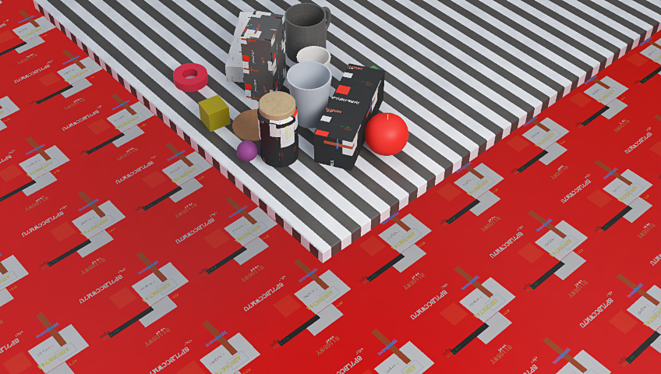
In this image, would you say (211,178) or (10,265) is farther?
(211,178)

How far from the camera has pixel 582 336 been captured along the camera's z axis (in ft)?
8.255

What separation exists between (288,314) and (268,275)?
0.493 ft

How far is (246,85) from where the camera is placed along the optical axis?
184.7cm

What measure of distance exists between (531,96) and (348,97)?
394mm

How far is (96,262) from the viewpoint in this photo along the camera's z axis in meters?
2.696

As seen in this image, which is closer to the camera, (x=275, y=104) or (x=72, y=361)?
(x=275, y=104)

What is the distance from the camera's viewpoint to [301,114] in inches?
70.37

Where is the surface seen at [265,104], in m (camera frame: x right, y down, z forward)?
(-0.117, -0.150, 1.659)

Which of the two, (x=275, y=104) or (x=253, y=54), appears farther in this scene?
(x=253, y=54)

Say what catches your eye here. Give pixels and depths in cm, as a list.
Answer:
- cube [214,113]: 178.0 cm
- box [348,117]: 172.3 cm

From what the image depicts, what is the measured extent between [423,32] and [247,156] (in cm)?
55.0

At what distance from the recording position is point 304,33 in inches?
74.39

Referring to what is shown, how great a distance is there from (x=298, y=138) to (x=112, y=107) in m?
1.613

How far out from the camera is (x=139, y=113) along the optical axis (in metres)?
3.143

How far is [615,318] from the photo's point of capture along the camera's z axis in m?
2.557

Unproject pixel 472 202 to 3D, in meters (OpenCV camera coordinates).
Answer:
(0.442, 0.047, 2.859)

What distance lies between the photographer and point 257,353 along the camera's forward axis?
2.479m
